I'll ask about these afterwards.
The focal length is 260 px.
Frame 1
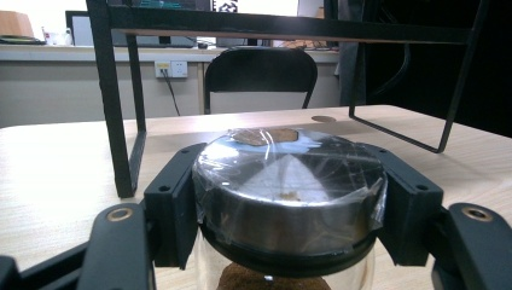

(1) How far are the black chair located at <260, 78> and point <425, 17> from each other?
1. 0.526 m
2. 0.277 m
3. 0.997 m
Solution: 3. 0.997 m
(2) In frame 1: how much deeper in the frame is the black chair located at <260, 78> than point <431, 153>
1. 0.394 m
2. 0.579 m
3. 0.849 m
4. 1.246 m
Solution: 2. 0.579 m
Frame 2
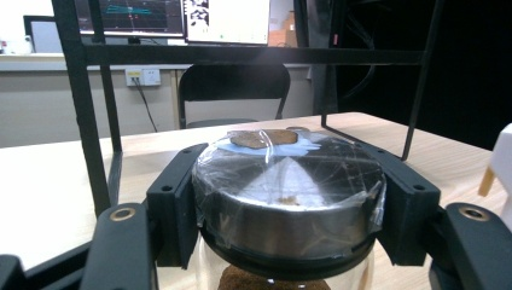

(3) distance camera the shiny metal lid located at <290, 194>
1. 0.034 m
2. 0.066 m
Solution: 2. 0.066 m
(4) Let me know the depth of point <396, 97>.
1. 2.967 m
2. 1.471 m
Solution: 2. 1.471 m
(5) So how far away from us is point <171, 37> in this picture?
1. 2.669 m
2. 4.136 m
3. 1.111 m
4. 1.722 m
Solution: 4. 1.722 m
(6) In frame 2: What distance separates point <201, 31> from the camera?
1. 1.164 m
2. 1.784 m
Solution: 2. 1.784 m
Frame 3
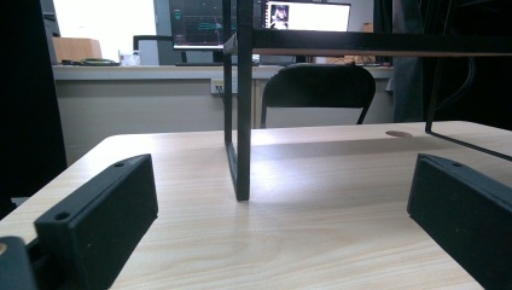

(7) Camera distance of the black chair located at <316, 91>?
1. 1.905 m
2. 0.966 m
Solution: 2. 0.966 m
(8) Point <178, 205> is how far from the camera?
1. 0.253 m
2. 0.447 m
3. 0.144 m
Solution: 1. 0.253 m
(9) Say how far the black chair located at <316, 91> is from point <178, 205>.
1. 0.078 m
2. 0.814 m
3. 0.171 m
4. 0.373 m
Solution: 2. 0.814 m
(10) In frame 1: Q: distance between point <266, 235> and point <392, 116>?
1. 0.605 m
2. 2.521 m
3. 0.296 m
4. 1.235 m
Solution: 1. 0.605 m
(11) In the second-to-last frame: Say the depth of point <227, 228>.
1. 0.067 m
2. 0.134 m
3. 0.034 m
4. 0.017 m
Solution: 1. 0.067 m
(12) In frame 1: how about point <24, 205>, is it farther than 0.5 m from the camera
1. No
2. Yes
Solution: 1. No
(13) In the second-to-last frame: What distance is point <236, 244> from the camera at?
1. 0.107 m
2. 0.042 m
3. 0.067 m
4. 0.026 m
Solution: 3. 0.067 m
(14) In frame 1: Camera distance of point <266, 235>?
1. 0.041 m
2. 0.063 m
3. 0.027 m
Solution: 2. 0.063 m
